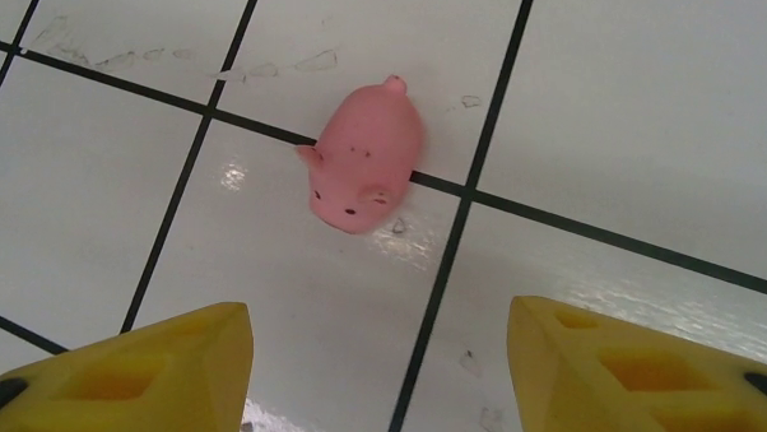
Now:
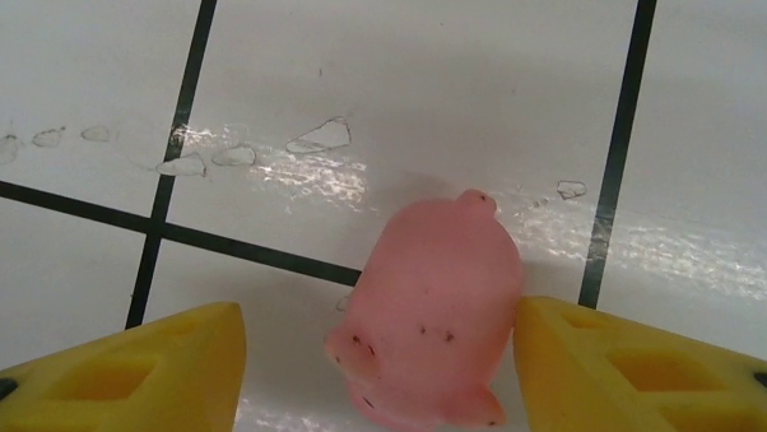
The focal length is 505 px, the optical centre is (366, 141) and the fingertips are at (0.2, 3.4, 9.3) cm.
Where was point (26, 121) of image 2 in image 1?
[141, 44]
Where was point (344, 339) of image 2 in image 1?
[307, 152]
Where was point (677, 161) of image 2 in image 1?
[541, 87]
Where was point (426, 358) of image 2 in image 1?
[352, 164]
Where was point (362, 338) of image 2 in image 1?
[317, 149]
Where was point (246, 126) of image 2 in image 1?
[273, 53]
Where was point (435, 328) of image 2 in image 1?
[359, 148]
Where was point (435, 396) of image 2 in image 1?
[354, 185]
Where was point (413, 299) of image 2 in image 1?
[349, 131]
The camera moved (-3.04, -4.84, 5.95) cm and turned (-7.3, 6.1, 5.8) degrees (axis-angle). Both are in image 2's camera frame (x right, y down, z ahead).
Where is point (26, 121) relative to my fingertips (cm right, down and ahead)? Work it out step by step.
Match in image 1: (141, 44)
Lens distortion: small
Corrected for the turn = (141, 44) rotated by (7.3, -6.1, -5.8) degrees = (51, -4)
Shift in y = -4 − 121 = -125 px
Pixels from centre = -4 − 141 = -145 px
Depth = (focal length × move down − pixels from centre × move ahead) ÷ shift = (505 × (-4.84) − (-145) × 5.95) ÷ (-125) = (-2444.2 − (-862.75)) ÷ (-125) = -1581.45 ÷ (-125) = 12.7 cm
Right of the camera = (x − centre x) × depth ÷ focal length = (26 − 366) × 12.7 ÷ 505 = -8.6 cm
Down from the camera = (y − centre y) × depth ÷ focal length = (121 − 141) × 12.7 ÷ 505 = -0.5 cm
From the fingertips = (right, down, depth) − fingertips = (-8.6, -0.5, 12.7) − (0.2, 3.4, 9.3) = (-8.8, -3.9, 3.4) cm
Between the fingers? no
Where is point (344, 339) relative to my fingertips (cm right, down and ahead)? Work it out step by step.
Match in image 1: (307, 152)
Lens distortion: small
Corrected for the turn = (307, 152) rotated by (7.3, -6.1, -5.8) degrees = (249, 96)
Shift in y = 96 − 339 = -243 px
Pixels from centre = 96 − 141 = -45 px
Depth = (focal length × move down − pixels from centre × move ahead) ÷ shift = (505 × (-4.84) − (-45) × 5.95) ÷ (-243) = (-2444.2 − (-267.75)) ÷ (-243) = -2176.45 ÷ (-243) = 9.0 cm
Right of the camera = (x − centre x) × depth ÷ focal length = (344 − 366) × 9.0 ÷ 505 = -0.4 cm
Down from the camera = (y − centre y) × depth ÷ focal length = (339 − 141) × 9.0 ÷ 505 = 3.5 cm
From the fingertips = (right, down, depth) − fingertips = (-0.4, 3.5, 9.0) − (0.2, 3.4, 9.3) = (-0.6, 0.1, -0.3) cm
Between the fingers? yes
